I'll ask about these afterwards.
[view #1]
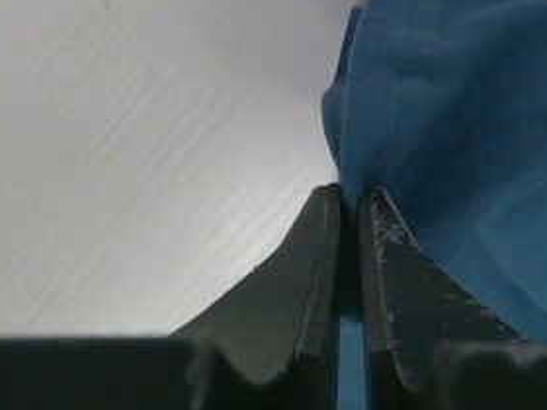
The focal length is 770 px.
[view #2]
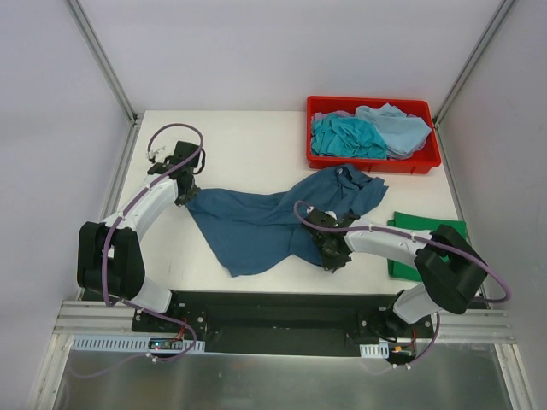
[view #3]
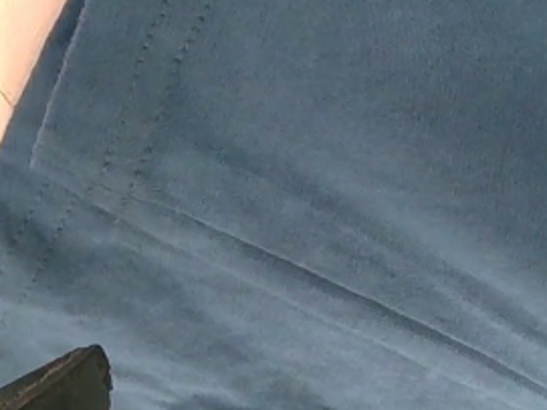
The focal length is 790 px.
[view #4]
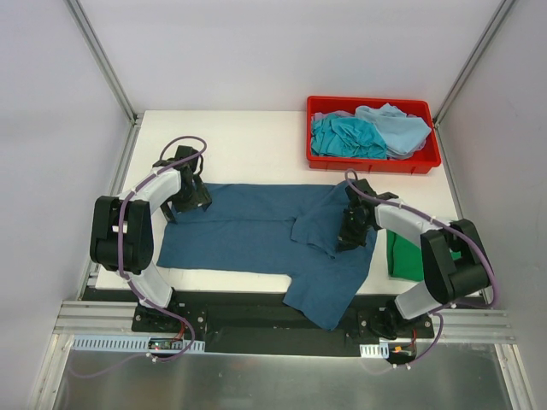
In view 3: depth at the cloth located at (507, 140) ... 147 mm
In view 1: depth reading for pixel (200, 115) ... 236 mm
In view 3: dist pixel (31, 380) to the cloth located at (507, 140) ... 93 mm
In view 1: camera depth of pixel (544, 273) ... 223 mm
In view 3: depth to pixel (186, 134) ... 159 mm
